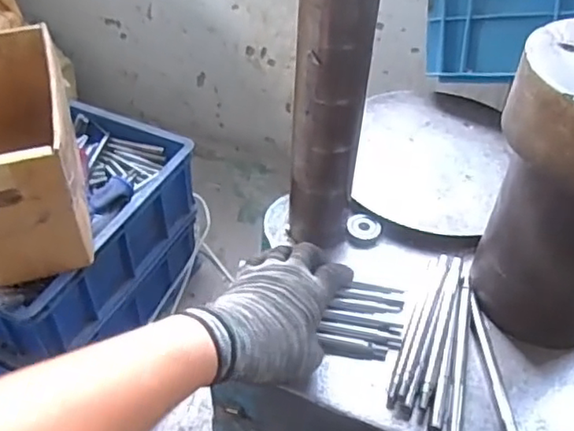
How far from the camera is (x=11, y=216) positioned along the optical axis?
0.72 m

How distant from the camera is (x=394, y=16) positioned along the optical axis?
42.52 inches

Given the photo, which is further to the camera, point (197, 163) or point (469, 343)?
point (197, 163)

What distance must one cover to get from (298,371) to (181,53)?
100.5 centimetres

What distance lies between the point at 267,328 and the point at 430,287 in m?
0.20

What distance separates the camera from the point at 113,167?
1.02m

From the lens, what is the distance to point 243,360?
1.511 ft

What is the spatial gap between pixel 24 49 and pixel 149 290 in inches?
16.87

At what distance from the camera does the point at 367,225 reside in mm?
655

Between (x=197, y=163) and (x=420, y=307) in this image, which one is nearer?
(x=420, y=307)

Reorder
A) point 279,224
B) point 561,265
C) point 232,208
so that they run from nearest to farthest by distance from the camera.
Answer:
point 561,265 < point 279,224 < point 232,208

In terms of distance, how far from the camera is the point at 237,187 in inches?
52.50

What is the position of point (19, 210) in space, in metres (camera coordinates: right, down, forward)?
(-0.318, -0.006, 0.719)

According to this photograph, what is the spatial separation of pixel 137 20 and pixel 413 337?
1.03 meters

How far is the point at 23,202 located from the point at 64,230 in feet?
0.23

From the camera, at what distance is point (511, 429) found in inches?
19.98

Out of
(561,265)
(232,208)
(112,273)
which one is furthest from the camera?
(232,208)

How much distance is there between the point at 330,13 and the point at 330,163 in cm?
14.6

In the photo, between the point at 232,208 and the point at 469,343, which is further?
the point at 232,208

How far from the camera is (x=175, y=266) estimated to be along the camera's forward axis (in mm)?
1078

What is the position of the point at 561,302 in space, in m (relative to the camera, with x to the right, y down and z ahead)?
(0.237, 0.075, 0.530)

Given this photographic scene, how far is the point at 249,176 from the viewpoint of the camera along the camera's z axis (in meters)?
1.36

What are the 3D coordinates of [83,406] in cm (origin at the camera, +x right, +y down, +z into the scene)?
(-12.4, 11.6, 37.3)
